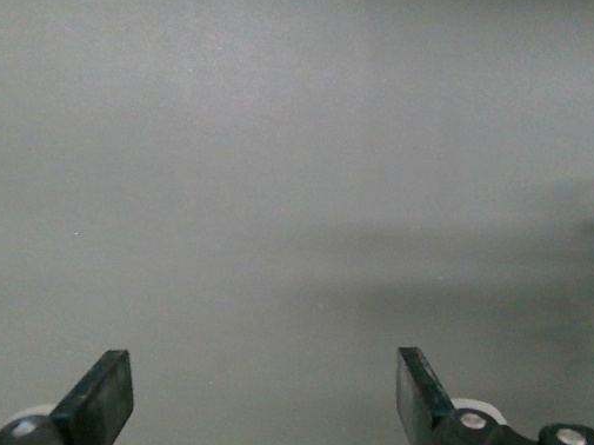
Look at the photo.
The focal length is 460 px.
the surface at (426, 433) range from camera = 11.8 centimeters
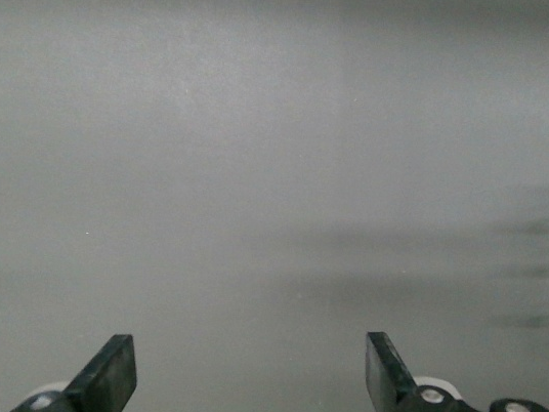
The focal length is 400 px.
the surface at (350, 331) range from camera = 59.8 centimeters
